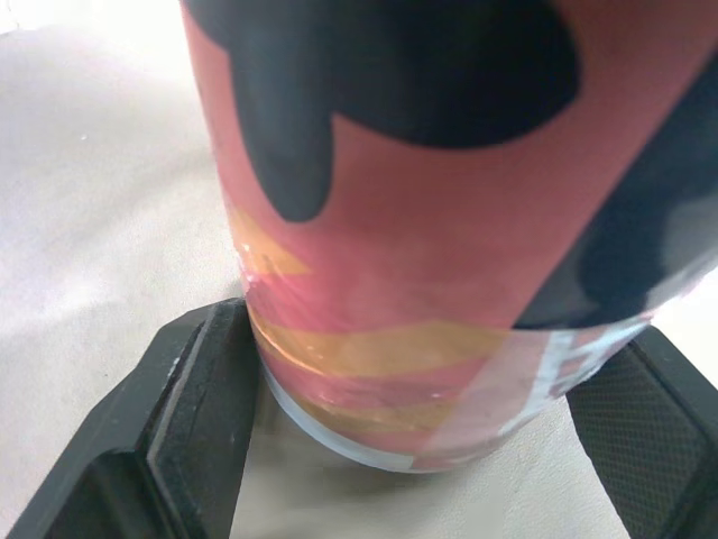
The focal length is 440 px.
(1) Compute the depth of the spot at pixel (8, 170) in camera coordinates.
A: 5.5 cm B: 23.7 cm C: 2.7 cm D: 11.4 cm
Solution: D: 11.4 cm
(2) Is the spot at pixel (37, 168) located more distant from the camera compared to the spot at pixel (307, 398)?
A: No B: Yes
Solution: B: Yes
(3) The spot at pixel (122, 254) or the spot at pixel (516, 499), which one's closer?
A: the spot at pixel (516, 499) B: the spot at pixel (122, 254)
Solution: A: the spot at pixel (516, 499)
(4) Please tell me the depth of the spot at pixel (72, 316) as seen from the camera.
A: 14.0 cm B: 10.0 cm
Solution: B: 10.0 cm
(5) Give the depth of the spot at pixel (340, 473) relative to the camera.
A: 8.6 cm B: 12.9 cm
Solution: A: 8.6 cm
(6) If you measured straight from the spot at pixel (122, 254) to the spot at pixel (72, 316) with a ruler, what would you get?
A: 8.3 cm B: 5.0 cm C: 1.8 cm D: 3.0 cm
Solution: C: 1.8 cm
